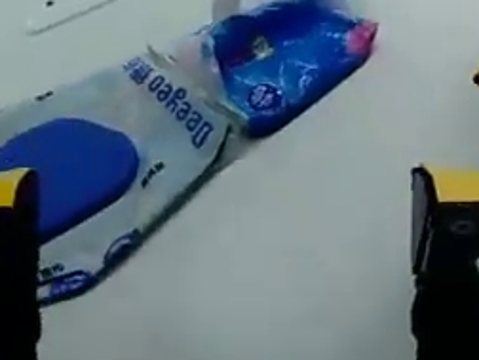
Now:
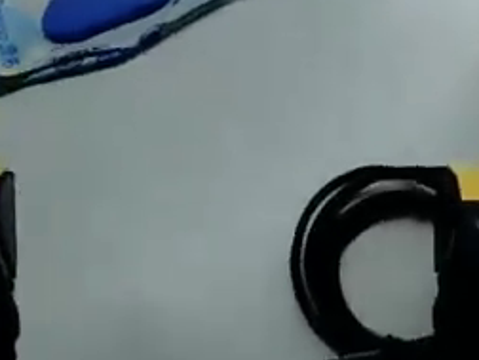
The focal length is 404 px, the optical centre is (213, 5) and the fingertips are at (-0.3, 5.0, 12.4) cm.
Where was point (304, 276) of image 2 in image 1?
out of view
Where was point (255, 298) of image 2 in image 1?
out of view
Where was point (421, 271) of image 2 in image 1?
out of view
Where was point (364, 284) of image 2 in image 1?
out of view
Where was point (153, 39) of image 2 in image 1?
[122, 254]
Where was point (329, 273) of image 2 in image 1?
out of view
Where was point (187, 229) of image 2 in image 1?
out of view
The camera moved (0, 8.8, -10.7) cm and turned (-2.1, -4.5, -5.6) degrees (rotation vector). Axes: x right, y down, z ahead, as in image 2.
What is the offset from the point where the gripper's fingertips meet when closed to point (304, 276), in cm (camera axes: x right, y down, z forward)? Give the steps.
In image 1: out of view, so can't triangulate
Estimated depth ≈ 14.7 cm
Right of the camera ≈ 4.1 cm
Down from the camera ≈ 12.0 cm
Offset = (right, down, depth) - fingertips = (4.1, 12.0, 14.7) - (-0.3, 5.0, 12.4) = (4.4, 7.0, 2.3) cm
Between the fingers? no
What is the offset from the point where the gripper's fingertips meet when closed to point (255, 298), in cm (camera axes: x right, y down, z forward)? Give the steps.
In image 1: out of view, so can't triangulate
Estimated depth ≈ 14.5 cm
Right of the camera ≈ 1.9 cm
Down from the camera ≈ 13.0 cm
Offset = (right, down, depth) - fingertips = (1.9, 13.0, 14.5) - (-0.3, 5.0, 12.4) = (2.2, 8.0, 2.1) cm
Between the fingers? no
